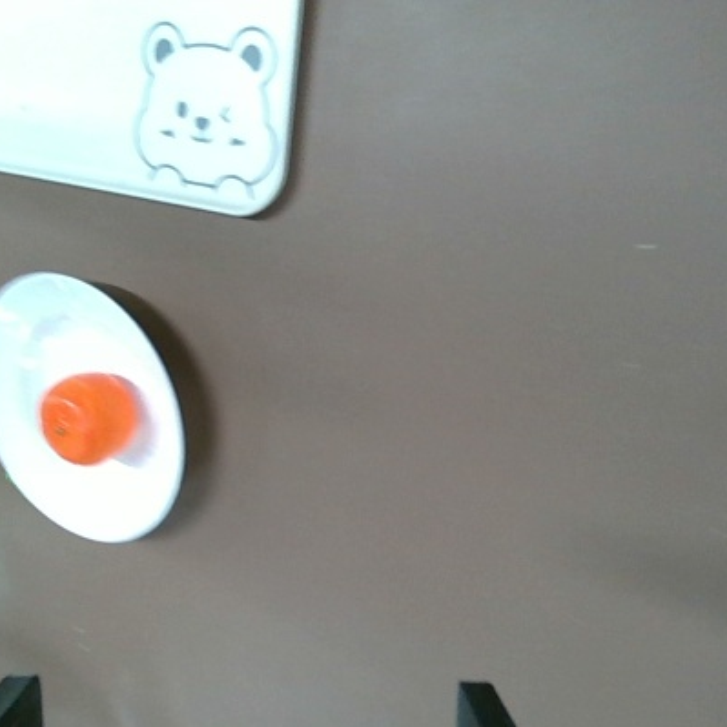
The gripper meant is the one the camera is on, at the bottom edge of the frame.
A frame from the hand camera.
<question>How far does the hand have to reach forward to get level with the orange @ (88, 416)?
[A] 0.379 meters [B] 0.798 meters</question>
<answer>A</answer>
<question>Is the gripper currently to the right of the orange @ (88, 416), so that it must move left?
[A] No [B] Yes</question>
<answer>B</answer>
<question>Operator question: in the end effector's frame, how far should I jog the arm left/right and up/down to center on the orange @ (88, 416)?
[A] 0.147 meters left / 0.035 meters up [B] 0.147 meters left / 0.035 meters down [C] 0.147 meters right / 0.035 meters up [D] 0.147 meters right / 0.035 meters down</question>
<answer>A</answer>
